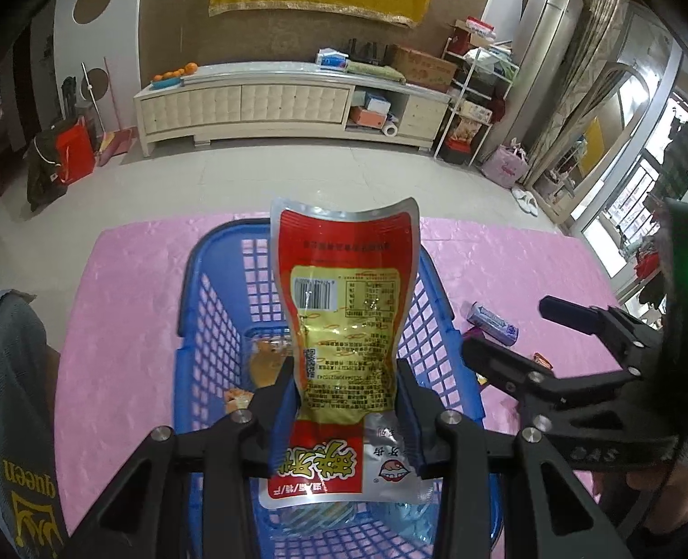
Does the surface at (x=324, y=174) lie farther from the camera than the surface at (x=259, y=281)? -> Yes
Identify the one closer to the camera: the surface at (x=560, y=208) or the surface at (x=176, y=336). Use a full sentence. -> Between the surface at (x=560, y=208) and the surface at (x=176, y=336), the lens is nearest to the surface at (x=176, y=336).
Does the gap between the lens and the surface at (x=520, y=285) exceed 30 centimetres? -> Yes
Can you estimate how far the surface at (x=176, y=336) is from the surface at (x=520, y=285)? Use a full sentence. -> As the crow flies, the surface at (x=520, y=285) to the surface at (x=176, y=336) is 51.3 centimetres.
